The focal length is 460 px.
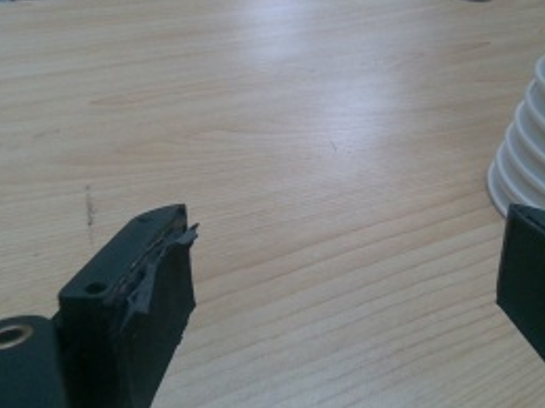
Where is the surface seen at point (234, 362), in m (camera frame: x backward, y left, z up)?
(-0.178, 0.014, -0.062)

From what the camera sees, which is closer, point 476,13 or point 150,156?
point 150,156

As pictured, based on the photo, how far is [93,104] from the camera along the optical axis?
0.982ft

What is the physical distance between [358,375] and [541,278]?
10.7 centimetres

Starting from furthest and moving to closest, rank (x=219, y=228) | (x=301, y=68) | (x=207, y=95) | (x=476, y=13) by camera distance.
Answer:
(x=476, y=13) → (x=301, y=68) → (x=207, y=95) → (x=219, y=228)

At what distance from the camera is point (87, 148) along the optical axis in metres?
0.267

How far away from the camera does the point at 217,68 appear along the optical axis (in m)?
0.338

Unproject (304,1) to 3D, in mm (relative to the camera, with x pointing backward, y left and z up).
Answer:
(-437, -31, 194)

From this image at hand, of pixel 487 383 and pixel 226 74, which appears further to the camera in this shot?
pixel 226 74

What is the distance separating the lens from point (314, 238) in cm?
22.4

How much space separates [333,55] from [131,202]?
0.681 ft

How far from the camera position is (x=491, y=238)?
228 mm

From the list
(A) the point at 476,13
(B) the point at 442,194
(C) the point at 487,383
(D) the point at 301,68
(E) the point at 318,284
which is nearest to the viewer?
(C) the point at 487,383

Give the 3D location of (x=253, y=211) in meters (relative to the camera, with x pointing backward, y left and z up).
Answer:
(-0.236, 0.009, -0.004)

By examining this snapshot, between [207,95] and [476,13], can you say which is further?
[476,13]

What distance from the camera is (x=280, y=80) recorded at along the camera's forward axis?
12.95 inches

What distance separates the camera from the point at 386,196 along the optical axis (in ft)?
0.811

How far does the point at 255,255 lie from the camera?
21.5 cm

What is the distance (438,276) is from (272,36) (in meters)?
0.253

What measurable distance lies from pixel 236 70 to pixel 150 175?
12.5 cm

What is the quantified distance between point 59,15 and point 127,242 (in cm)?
38.0

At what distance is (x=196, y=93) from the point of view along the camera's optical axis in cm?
31.2

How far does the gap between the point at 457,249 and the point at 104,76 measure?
25.7 cm
